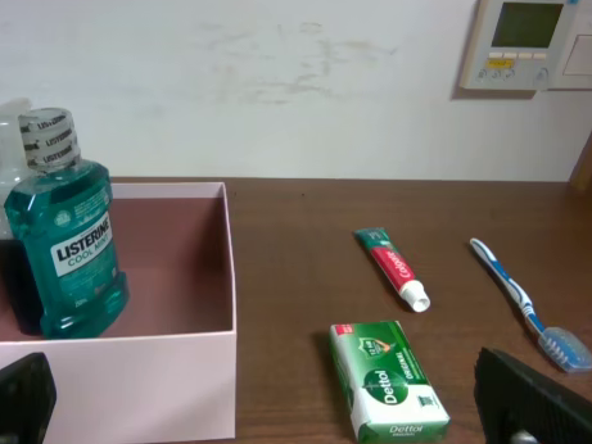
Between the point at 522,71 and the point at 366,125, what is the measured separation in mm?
227

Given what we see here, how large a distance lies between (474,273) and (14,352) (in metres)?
0.41

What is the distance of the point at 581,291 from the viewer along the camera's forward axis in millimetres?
443

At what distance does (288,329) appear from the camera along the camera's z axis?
351 millimetres

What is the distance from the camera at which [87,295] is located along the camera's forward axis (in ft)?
0.96

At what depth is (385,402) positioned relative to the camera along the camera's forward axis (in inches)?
10.40

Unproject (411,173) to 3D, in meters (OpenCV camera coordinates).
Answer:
(0.178, -0.075, 0.673)

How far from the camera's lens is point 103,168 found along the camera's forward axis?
28.8cm

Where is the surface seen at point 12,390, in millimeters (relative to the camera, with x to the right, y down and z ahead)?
(-55, 33, 75)

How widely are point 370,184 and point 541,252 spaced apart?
23.8 centimetres

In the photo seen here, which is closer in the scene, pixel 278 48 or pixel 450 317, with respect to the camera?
pixel 450 317

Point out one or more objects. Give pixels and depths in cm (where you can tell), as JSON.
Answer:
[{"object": "toothbrush", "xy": [519, 302], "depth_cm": 40.1}, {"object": "clear bottle", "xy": [4, 173]}, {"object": "mouthwash bottle", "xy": [72, 256], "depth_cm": 27.0}, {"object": "soap box", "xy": [388, 377], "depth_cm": 28.0}, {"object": "container", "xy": [78, 371], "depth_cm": 20.4}, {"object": "toothpaste tube", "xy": [392, 266], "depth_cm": 41.7}]

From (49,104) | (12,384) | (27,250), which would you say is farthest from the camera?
(49,104)

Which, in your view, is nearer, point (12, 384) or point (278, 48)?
point (12, 384)

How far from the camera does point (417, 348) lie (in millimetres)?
347

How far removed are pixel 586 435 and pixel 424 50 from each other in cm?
59.3

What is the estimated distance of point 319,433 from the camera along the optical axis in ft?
0.89

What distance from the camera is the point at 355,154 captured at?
2.105ft
